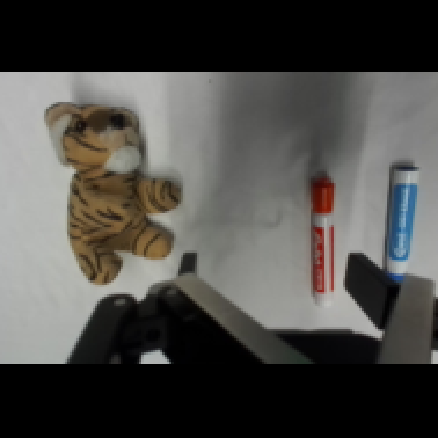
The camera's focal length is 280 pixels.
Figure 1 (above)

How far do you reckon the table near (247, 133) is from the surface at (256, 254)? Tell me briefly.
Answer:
roughly 4.6 inches
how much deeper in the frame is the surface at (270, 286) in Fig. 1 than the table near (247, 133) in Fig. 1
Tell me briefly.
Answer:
That's about 1.8 inches.
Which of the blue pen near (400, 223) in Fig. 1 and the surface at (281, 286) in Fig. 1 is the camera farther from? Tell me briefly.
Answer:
My answer is the surface at (281, 286) in Fig. 1.
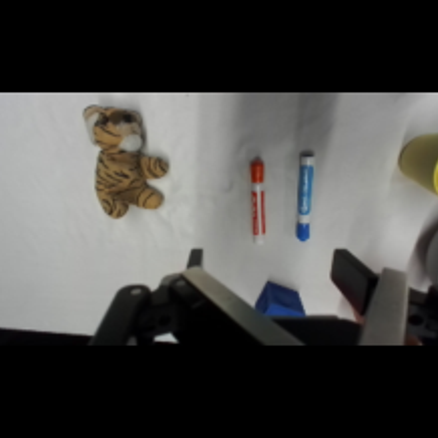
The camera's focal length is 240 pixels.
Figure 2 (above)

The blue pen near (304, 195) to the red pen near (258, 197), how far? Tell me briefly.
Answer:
2.5 inches
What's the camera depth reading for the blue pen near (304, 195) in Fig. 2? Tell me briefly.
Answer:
It's about 13.5 inches away.
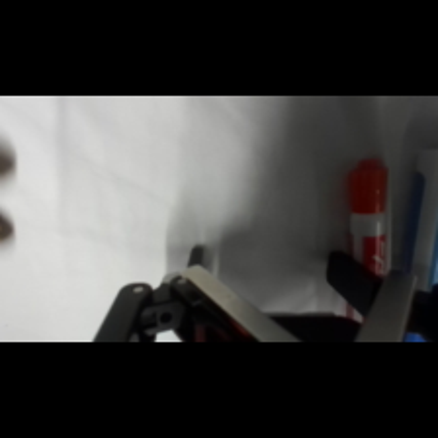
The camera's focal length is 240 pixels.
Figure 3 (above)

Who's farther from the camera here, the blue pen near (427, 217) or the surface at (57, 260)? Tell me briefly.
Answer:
It would be the surface at (57, 260).
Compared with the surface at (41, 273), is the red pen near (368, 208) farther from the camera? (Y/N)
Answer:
N
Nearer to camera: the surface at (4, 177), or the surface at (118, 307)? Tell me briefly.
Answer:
the surface at (118, 307)
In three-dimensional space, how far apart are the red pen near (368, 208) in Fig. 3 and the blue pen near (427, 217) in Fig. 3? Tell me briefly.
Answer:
approx 1.3 inches
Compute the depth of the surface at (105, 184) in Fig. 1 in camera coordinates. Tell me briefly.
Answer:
Looks like 9.0 inches.
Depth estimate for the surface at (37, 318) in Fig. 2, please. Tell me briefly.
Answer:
19.1 inches or so.
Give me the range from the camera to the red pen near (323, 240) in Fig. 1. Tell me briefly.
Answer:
About 10.1 inches from the camera.
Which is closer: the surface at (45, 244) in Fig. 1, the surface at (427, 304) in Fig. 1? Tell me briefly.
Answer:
The closer one is the surface at (427, 304) in Fig. 1.
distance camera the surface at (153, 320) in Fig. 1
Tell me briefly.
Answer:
Approximately 3.9 inches.
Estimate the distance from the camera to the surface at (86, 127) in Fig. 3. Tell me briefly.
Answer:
6.0 inches from the camera.
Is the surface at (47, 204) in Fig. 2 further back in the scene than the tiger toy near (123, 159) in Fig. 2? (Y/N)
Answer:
Y
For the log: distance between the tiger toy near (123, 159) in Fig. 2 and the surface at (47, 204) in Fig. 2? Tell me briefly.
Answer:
That's roughly 6.9 inches.
